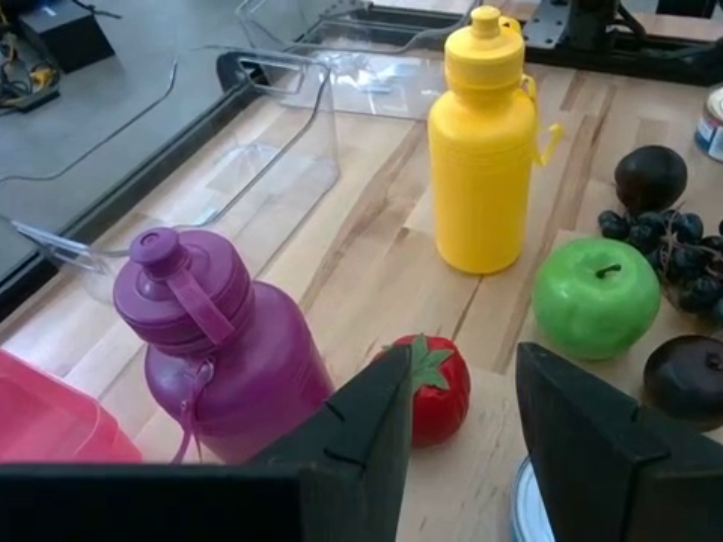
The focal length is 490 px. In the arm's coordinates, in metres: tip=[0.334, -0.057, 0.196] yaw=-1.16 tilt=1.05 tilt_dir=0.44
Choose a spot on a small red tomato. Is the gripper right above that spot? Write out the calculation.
Small red tomato: pixel (427, 386)
Spot straight below the gripper: below the image
Offset right in the image ≈ -0.016 m
Offset up in the image ≈ 0.074 m
Image right, in the arm's axes = (cos(yaw), sin(yaw)) = (cos(-1.16), sin(-1.16)) = (0.399, -0.917)
Image up, in the arm's axes = (-sin(yaw), cos(yaw)) = (0.917, 0.399)
Move = offset right × image right + offset up × image up = -0.016 × (0.399, -0.917) + 0.074 × (0.917, 0.399) = (0.061, 0.044) m
Target = tip + move = (0.334, -0.057) + (0.061, 0.044) = (0.395, -0.013) m
Distance to move = √(0.061² + 0.044²) = 0.075 m
Lined up (within 0.02 m)? 0.075 ≥ 0.02, so no
